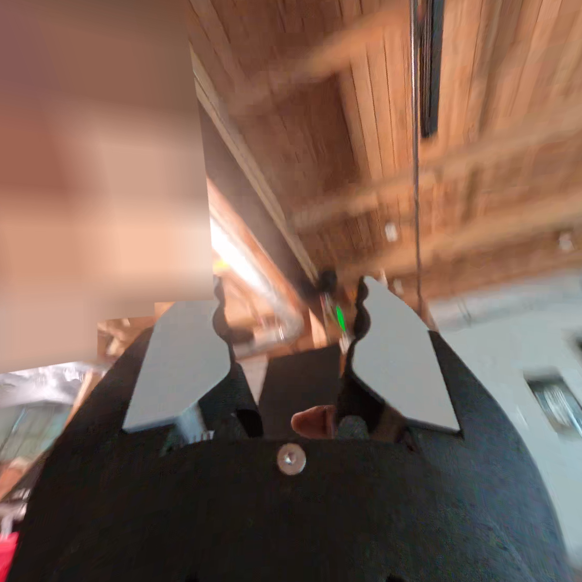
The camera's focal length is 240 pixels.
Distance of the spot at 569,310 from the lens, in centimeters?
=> It's roughly 391.9 cm from the lens.
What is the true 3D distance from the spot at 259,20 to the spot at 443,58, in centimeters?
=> Close to 140.3 cm.
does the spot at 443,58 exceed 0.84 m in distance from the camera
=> Yes
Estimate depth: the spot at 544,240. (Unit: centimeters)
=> Its depth is about 355.6 cm.
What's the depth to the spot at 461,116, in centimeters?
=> That's 221.9 cm.
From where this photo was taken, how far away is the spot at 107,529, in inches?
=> The depth is 1.6 in.
